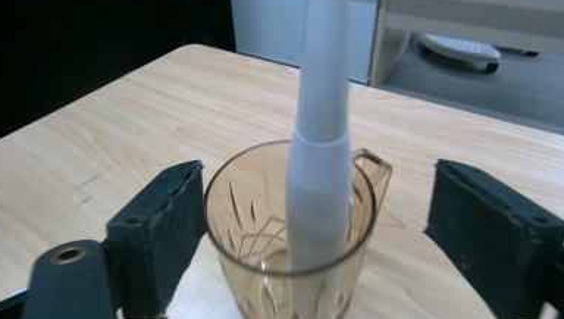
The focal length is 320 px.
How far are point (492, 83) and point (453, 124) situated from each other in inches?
53.86

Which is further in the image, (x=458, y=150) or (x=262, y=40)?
(x=262, y=40)

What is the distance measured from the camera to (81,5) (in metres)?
1.180

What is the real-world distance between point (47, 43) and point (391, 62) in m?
1.387

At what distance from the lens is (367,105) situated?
1.213ft

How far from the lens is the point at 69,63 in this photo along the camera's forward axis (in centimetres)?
122.4

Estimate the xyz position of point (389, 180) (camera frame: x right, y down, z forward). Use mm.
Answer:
(96, 18, 282)

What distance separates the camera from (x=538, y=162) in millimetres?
288

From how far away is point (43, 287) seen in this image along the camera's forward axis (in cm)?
5.5

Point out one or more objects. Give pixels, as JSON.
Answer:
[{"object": "amber cut-glass cup", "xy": [262, 293]}]

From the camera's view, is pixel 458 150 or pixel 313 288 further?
pixel 458 150

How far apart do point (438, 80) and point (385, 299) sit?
1.496 meters

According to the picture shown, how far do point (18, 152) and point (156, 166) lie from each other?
159mm

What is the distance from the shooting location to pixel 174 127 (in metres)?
0.358

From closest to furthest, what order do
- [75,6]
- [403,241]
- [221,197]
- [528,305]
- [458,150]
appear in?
[528,305] → [221,197] → [403,241] → [458,150] → [75,6]

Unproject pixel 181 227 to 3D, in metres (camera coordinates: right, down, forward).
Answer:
(-0.025, 0.017, 0.080)

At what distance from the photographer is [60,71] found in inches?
47.53

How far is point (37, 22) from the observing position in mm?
1091
